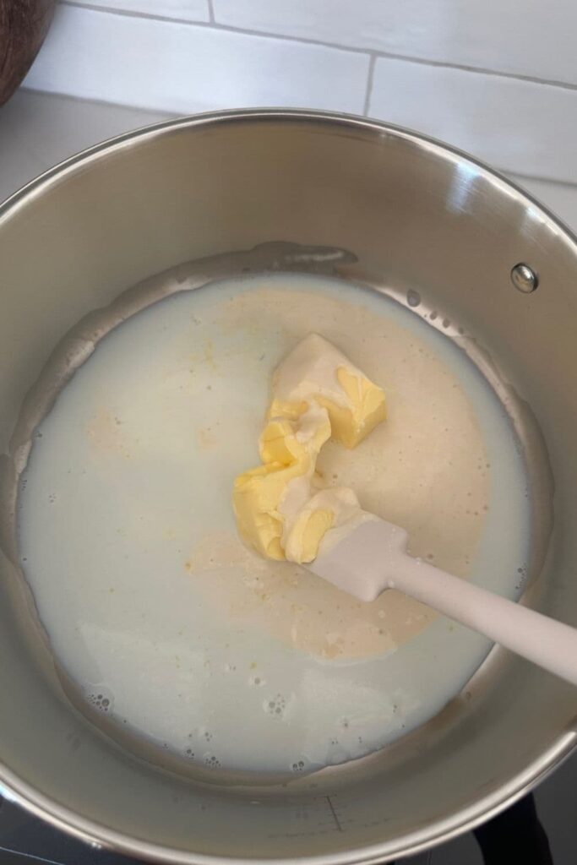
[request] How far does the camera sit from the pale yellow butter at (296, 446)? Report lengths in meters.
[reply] Estimated at 0.383 meters.
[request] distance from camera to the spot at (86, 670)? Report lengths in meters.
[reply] Depth: 0.378 meters.
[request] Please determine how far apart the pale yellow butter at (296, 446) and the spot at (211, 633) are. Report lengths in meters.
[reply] Somewhere around 0.075 meters.
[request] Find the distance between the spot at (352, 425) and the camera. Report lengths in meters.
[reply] 0.399 meters.
